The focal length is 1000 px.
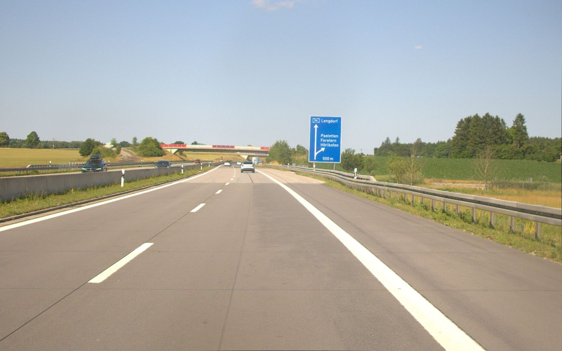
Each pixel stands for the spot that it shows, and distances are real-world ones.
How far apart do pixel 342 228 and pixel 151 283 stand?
10681 millimetres

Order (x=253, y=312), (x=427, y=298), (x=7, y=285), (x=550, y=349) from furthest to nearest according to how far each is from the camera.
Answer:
(x=7, y=285) > (x=427, y=298) > (x=253, y=312) > (x=550, y=349)

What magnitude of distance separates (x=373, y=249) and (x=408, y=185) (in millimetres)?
19464

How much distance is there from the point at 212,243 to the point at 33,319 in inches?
347

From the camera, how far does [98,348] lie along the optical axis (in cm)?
809

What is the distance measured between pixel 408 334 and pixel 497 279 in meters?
4.60

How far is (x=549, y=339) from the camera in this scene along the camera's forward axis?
8.77 m

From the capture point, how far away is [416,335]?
891cm

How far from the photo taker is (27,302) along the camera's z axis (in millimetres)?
10711

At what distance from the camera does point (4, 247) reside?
56.9 feet

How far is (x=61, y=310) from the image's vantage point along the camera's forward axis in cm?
1012

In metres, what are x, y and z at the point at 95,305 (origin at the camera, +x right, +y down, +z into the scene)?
(-1.90, 1.38, 10.37)

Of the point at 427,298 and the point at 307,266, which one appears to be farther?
the point at 307,266

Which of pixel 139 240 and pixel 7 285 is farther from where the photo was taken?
pixel 139 240

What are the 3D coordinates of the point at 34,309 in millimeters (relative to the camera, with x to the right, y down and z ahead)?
(-2481, 1390, 10195)

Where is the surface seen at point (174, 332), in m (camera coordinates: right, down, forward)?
(-0.94, 1.43, 8.98)

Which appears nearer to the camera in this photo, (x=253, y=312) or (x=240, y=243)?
(x=253, y=312)

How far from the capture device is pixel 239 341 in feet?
28.0

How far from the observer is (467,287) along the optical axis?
12243mm

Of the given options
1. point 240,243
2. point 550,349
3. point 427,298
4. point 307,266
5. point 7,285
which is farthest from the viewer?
point 240,243

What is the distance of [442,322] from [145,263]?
20.4 ft

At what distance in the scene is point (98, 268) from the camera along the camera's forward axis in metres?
14.0

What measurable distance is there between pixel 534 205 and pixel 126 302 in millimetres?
10635
